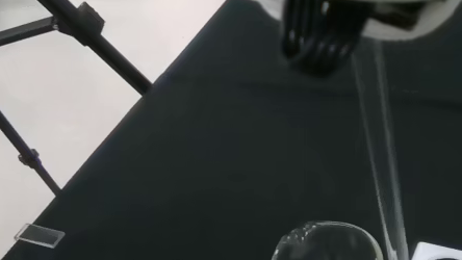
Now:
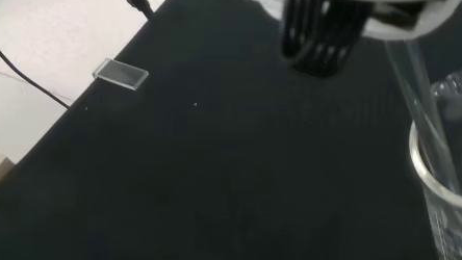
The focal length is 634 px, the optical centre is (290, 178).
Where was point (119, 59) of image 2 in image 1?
[37, 224]
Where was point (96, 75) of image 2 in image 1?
[17, 238]
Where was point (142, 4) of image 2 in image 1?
[33, 162]
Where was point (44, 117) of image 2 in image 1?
out of view
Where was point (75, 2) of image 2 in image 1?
out of view
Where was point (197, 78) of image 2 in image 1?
[106, 235]
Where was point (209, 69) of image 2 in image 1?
[116, 227]
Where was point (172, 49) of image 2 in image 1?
[83, 212]
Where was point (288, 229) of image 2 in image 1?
out of view
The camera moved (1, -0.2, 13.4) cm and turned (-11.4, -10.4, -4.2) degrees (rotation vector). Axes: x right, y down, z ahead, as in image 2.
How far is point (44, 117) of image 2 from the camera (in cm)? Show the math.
Match in image 1: out of view, so can't triangulate
Depth by eye ~ 169.2 cm
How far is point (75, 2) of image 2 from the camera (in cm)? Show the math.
Match in image 1: out of view, so can't triangulate
Depth by eye ~ 196.5 cm
